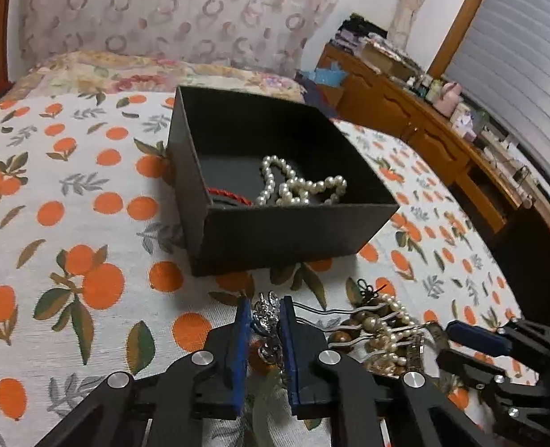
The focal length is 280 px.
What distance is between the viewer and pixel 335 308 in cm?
16.8

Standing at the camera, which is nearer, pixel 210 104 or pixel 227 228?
pixel 227 228

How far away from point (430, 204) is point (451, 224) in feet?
0.136

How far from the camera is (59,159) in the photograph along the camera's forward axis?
0.535 feet

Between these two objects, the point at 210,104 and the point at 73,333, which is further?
the point at 210,104

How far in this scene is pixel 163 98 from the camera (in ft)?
0.877

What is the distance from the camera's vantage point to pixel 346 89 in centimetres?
176.4

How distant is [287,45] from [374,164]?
6.407 feet

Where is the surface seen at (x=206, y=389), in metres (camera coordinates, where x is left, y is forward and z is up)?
(0.019, 0.065, -0.046)

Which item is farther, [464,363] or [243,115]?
[243,115]

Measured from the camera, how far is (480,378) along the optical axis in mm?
116

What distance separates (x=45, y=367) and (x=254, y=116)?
22.7 cm

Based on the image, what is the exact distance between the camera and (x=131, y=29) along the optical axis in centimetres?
131.8

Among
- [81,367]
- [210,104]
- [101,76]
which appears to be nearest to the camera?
[81,367]

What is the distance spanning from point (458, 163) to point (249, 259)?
4.579ft

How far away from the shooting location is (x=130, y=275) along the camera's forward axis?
133 mm

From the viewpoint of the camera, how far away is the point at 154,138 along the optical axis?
0.217 m

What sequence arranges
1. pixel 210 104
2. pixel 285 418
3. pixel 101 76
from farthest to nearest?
pixel 101 76, pixel 210 104, pixel 285 418

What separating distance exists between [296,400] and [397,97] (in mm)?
1743

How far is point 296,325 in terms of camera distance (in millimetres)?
97

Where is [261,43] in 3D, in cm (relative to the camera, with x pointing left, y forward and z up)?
(9.0, 174.6, 135.4)

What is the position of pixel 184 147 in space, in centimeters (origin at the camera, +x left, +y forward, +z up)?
(5.1, 14.5, 4.3)

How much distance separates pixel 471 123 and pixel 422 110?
0.972ft
